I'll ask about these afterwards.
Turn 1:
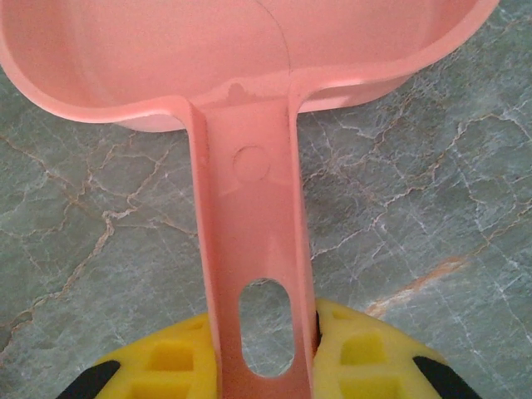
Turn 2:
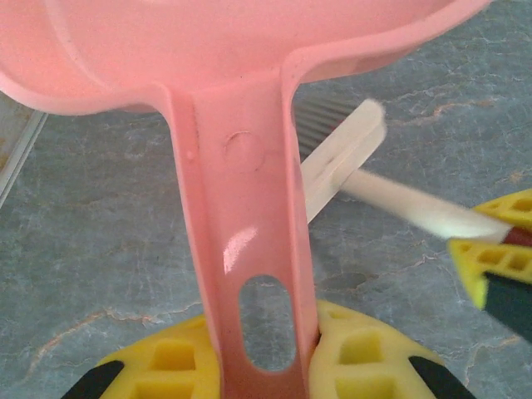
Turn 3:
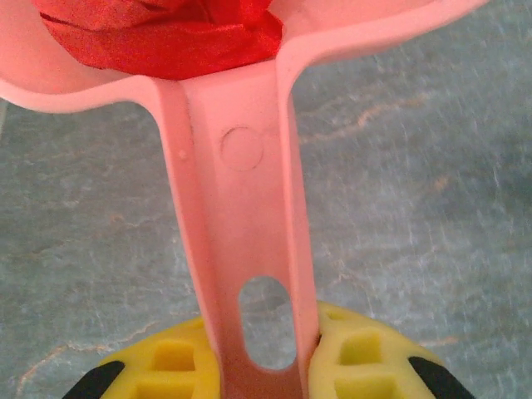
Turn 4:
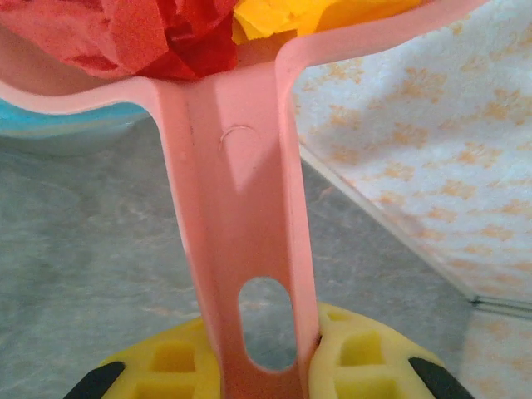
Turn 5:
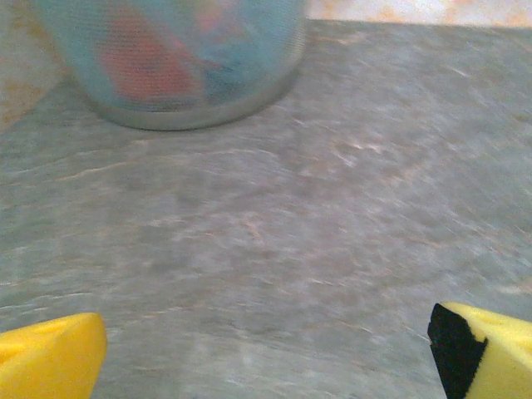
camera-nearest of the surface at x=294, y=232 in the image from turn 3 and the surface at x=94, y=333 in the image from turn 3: the surface at x=294, y=232 in the image from turn 3
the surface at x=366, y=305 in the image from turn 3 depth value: 36 centimeters
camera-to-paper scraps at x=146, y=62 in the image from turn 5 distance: 21 centimeters
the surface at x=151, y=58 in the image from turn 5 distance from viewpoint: 21 centimeters
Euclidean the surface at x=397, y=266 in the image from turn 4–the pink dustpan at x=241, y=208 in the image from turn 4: 68 centimeters
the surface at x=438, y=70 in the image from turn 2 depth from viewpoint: 42 centimeters
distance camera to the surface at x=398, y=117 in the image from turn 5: 26 centimeters
